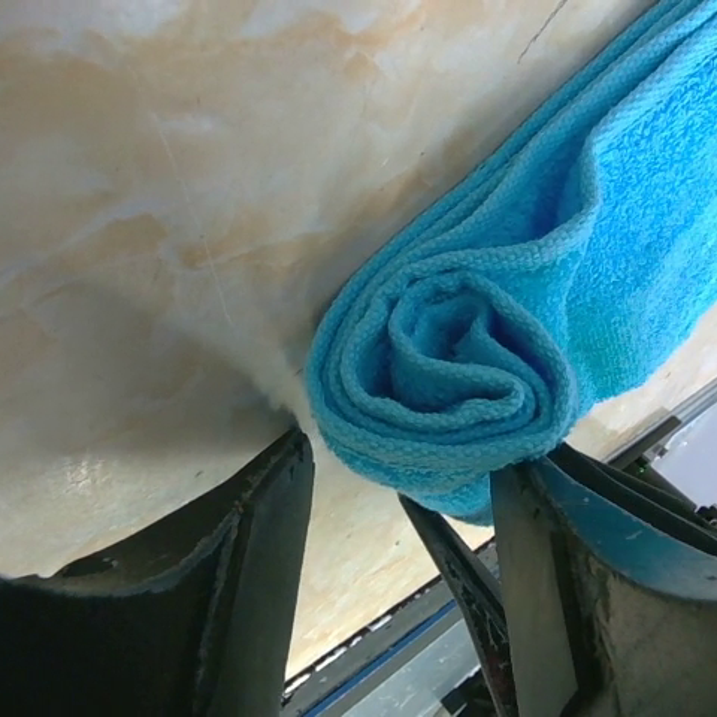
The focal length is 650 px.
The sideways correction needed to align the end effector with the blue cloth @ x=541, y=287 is 1.1 inches right.
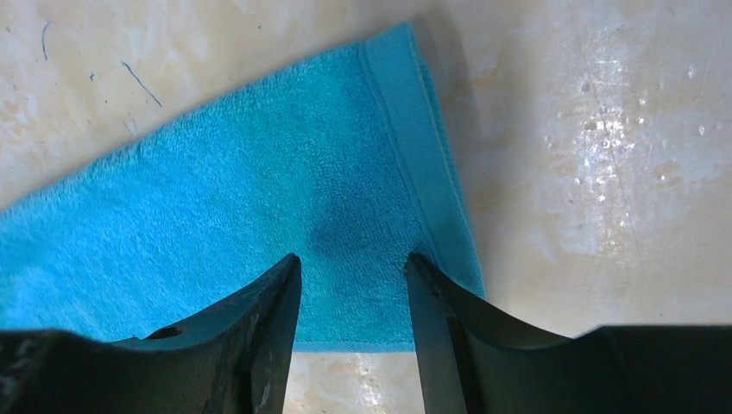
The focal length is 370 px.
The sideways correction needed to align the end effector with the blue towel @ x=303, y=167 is 0.8 inches left.
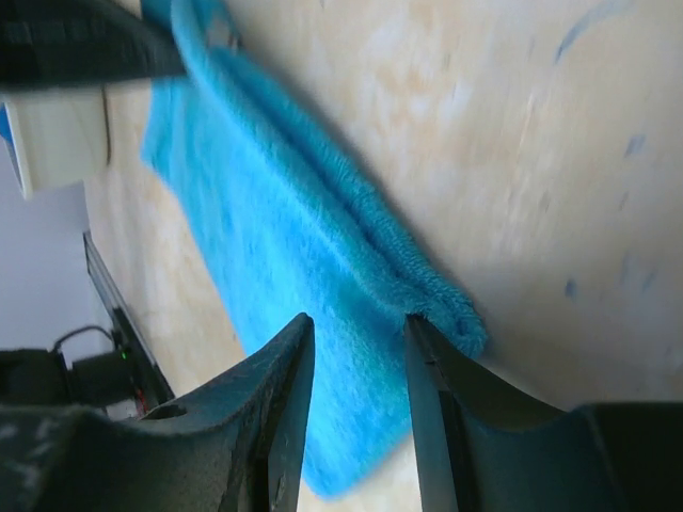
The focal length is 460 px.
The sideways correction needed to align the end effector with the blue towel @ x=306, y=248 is 0.9 inches left.
